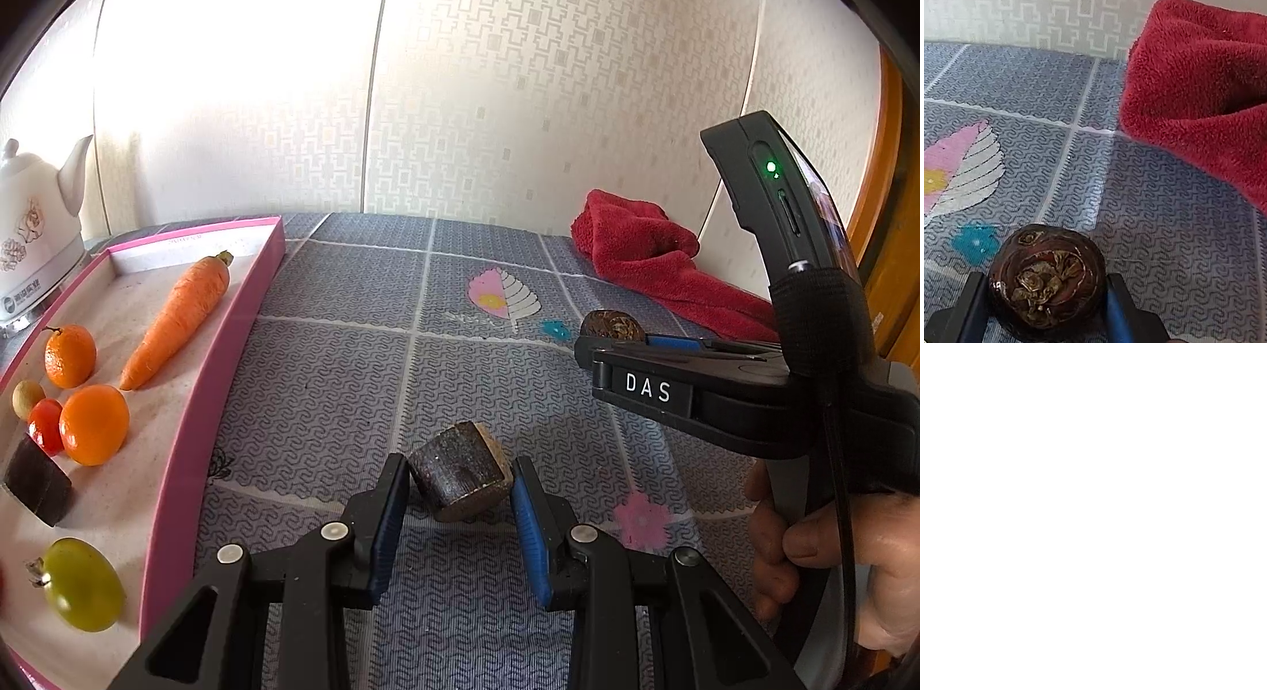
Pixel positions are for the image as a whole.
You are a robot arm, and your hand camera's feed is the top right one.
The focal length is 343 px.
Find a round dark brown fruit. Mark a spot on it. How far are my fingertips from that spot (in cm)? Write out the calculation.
Where the fingertips would meet: at (1047, 285), depth ≈ 12.9 cm
Round dark brown fruit: at (1047, 282), depth ≈ 10.6 cm
Forward = object depth - fingertip depth = 10.6 - 12.9 = -2.3 cm
Right of the fingertips ≈ 0.0 cm
Down from the fingertips ≈ -0.8 cm
Total distance = sqrt(forward^2 + right^2 + down^2) = sqrt((-2.3)^2 + 0.0^2 + (-0.8)^2) = 2.4 cm
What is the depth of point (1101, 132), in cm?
18.7
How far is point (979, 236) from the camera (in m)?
0.143
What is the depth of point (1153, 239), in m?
0.143
